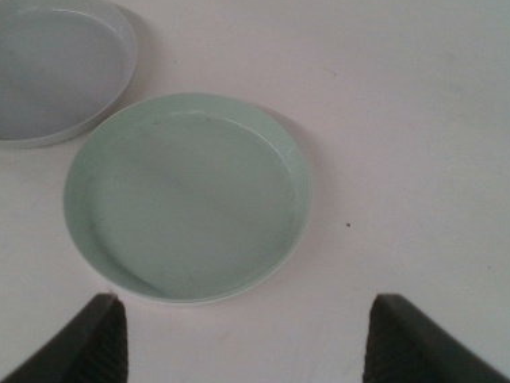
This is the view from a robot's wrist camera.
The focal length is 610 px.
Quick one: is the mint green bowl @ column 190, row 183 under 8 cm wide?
no
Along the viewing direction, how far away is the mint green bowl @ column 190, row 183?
47.1 cm
